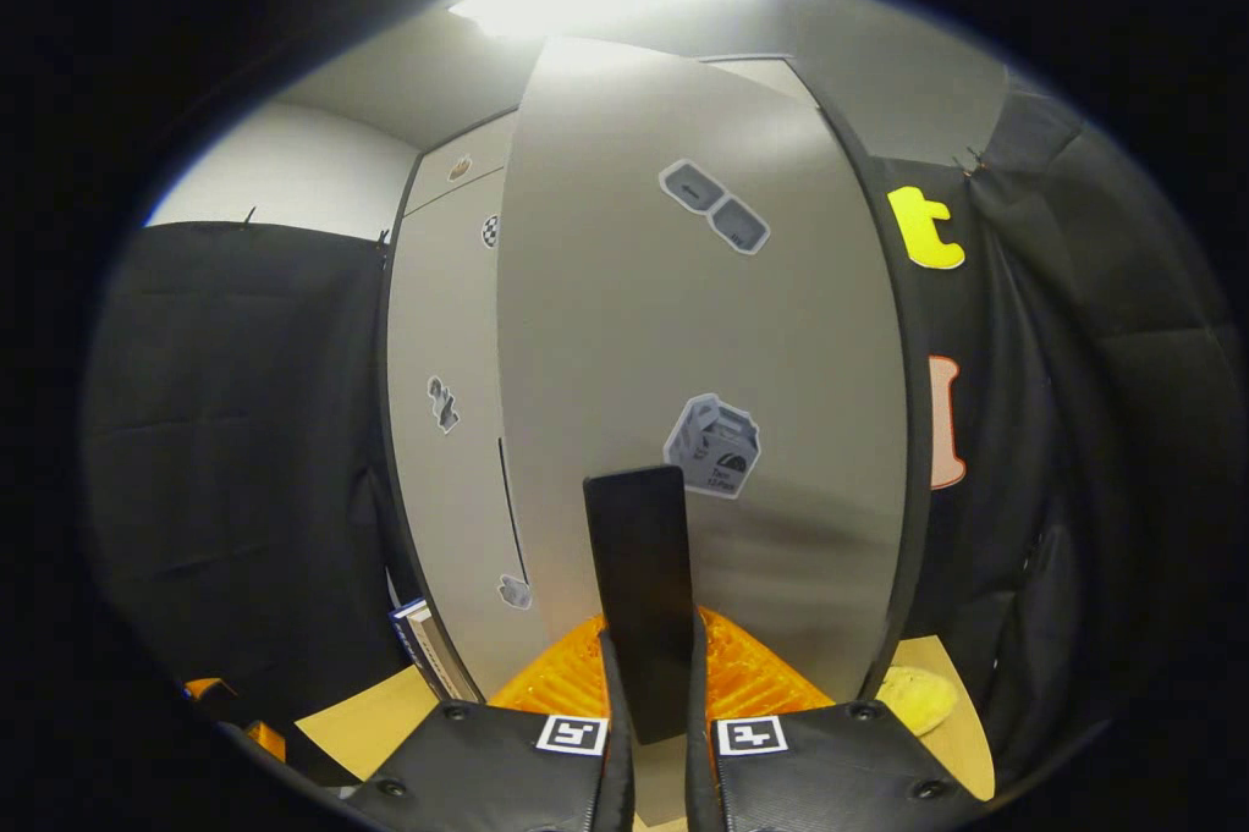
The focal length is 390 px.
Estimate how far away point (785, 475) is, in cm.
15.3
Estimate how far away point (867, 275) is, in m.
0.13
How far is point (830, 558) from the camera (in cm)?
15.8
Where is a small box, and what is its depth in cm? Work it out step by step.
Location: (711, 444)
Opposite edges: (674, 429), (753, 468)
Apparent size = sqrt((753 - 674)^2 + (468 - 429)^2) = 88 px
Physical size ≈ 3.6 cm
Distance from the camera = focal length * physical size / apparent size = 390 * 3.6 / 88 = 16.0 cm
